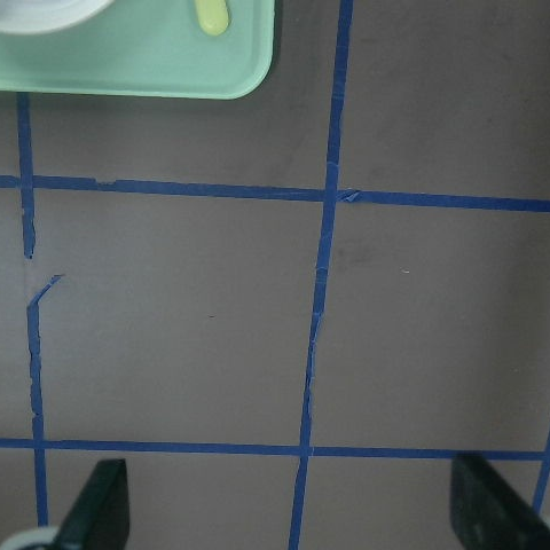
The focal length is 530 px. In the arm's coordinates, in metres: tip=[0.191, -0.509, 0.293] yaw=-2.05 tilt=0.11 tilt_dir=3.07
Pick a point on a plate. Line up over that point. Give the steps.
Plate: pixel (0, 16)
Spot straight below the gripper: (248, 275)
Error right in the picture ~ -0.177 m
Error up in the picture ~ 0.203 m
Picture right, in the arm's axes = (cos(yaw), sin(yaw)) = (cos(-2.05), sin(-2.05)) = (-0.461, -0.887)
Picture up, in the arm's axes = (-sin(yaw), cos(yaw)) = (0.887, -0.461)
Move = error right * picture right + error up * picture up = -0.177 * (-0.461, -0.887) + 0.203 * (0.887, -0.461) = (0.262, 0.063) m
New position = tip + move = (0.191, -0.509) + (0.262, 0.063) = (0.453, -0.446) m
Distance to move = sqrt(0.262**2 + 0.063**2) = 0.269 m
Lined up to begin with (within 0.02 m)? 0.269 >= 0.02, so no
